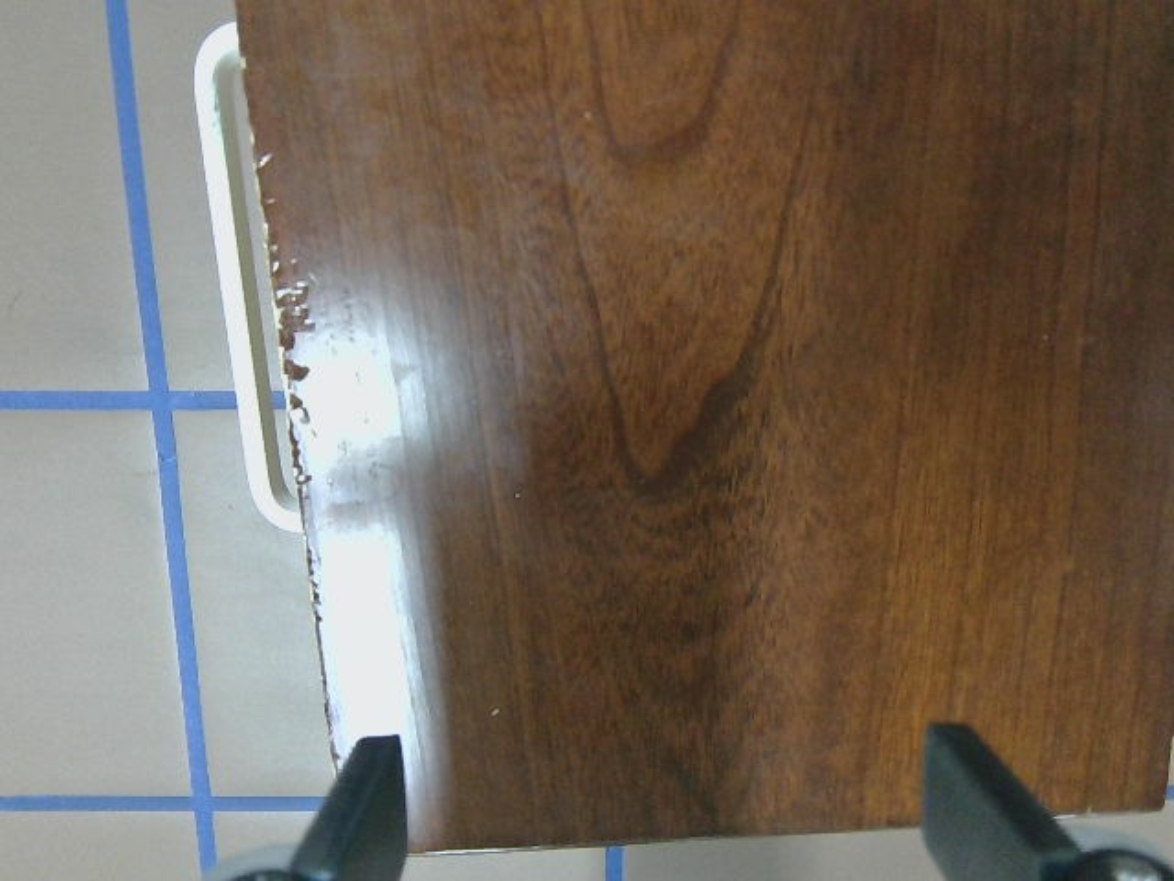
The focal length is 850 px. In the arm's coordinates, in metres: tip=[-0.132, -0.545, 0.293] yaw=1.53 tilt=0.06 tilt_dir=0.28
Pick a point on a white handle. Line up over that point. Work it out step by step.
White handle: at (217, 63)
Going straight down, the gripper lands at: (630, 586)
Offset right in the image ≈ -0.125 m
Offset up in the image ≈ 0.160 m
Image right, in the arm's axes = (cos(yaw), sin(yaw)) = (cos(1.53), sin(1.53)) = (0.041, 0.999)
Image up, in the arm's axes = (-sin(yaw), cos(yaw)) = (-0.999, 0.041)
Move = offset right × image right + offset up × image up = -0.125 × (0.041, 0.999) + 0.160 × (-0.999, 0.041) = (-0.165, -0.118) m
New position = tip + move = (-0.132, -0.545) + (-0.165, -0.118) = (-0.297, -0.663) m
Length of the move = √((-0.165)² + (-0.118)²) = 0.203 m
Lined up to begin with (within 0.02 m)? 0.203 ≥ 0.02, so no
